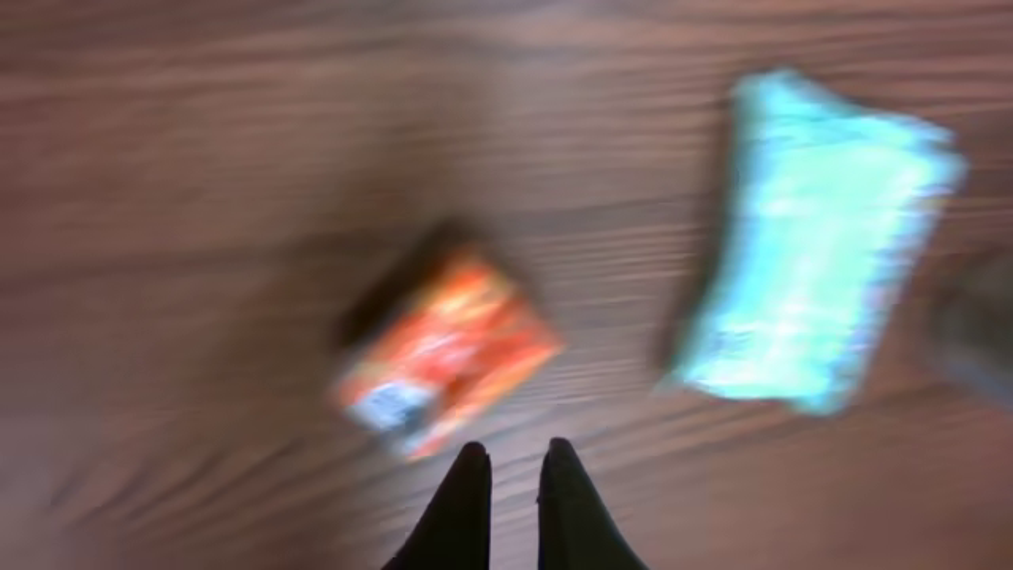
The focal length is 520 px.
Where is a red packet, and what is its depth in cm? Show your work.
Pixel: (466, 342)
Edges: (396, 318), (491, 404)
Size in the image = √((491 - 396)² + (404 - 318)²) = 128 px
Physical size ≈ 4.7 cm
Depth = focal length · physical size / size in the image = 520 · 4.7 / 128 = 19.1 cm
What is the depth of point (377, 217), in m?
0.20
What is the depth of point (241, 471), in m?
0.23
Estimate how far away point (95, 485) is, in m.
0.23
